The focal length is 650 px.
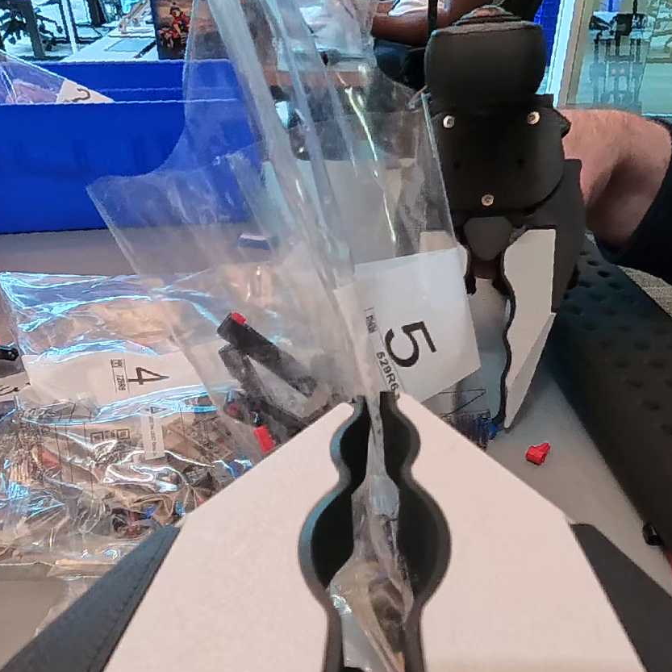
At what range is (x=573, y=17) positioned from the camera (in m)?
4.156

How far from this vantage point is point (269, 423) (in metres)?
0.179

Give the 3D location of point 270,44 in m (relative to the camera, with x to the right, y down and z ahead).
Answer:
(-0.013, -0.057, 0.151)

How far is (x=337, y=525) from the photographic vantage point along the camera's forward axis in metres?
0.099

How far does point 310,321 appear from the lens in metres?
0.159

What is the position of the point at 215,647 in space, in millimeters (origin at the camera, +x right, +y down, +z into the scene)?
(-14, 37, 71)

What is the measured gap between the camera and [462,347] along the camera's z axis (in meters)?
0.231

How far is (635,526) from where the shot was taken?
0.927 feet

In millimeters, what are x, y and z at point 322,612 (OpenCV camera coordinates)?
(-2, 34, 75)

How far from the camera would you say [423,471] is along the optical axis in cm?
10.3

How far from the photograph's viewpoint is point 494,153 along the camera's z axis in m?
0.339

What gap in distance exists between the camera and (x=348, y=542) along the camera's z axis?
105 mm
